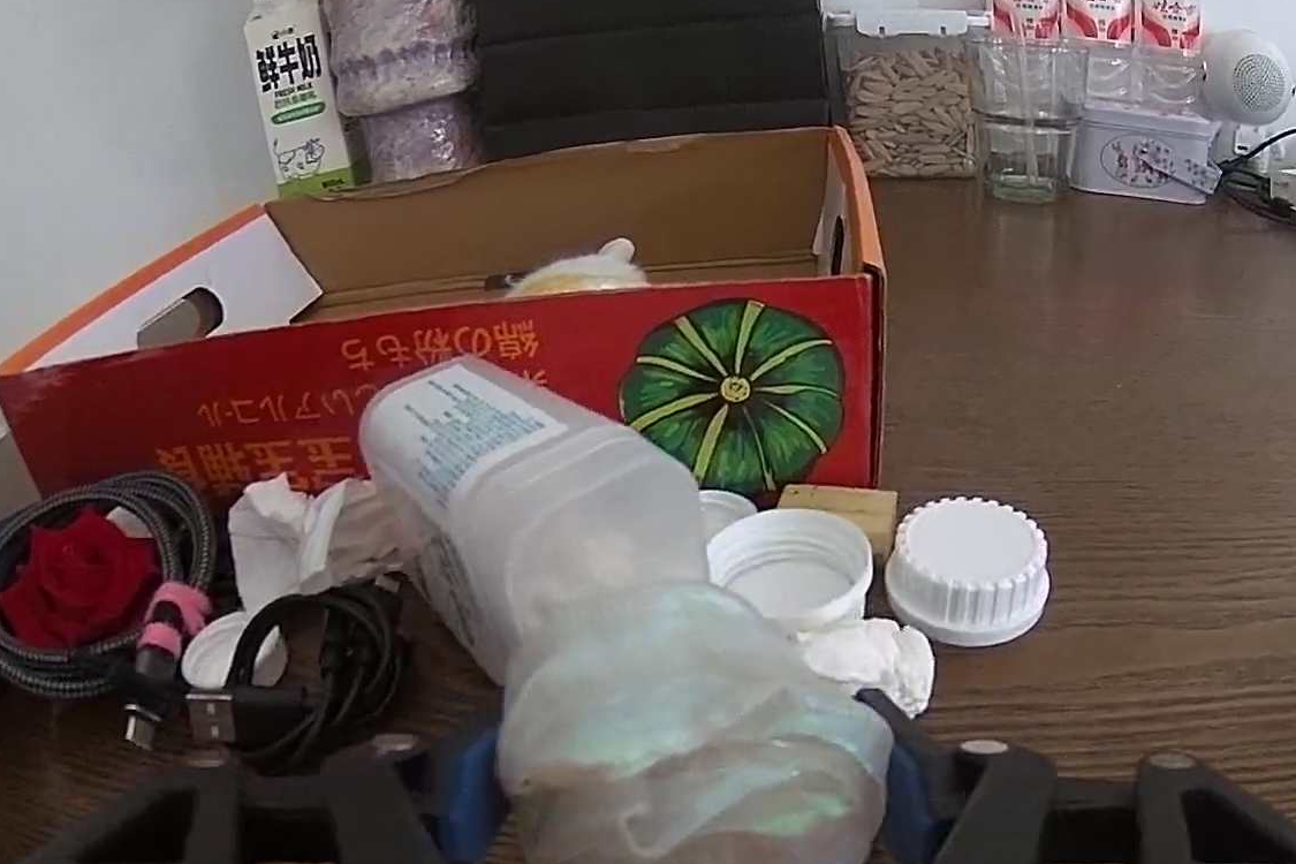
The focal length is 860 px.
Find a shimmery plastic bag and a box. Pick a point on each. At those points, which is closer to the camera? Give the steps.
Shimmery plastic bag: at (690, 709), depth: about 10.9 cm
Box: at (325, 385), depth: about 23.0 cm
Depths: 10.9 < 23.0
Closer: shimmery plastic bag
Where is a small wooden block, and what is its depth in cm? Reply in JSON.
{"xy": [834, 507], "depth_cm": 22.3}
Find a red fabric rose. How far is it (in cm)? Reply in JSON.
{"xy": [74, 582], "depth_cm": 20.3}
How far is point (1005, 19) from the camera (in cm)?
52.3
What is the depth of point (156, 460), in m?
0.258
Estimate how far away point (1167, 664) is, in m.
0.177
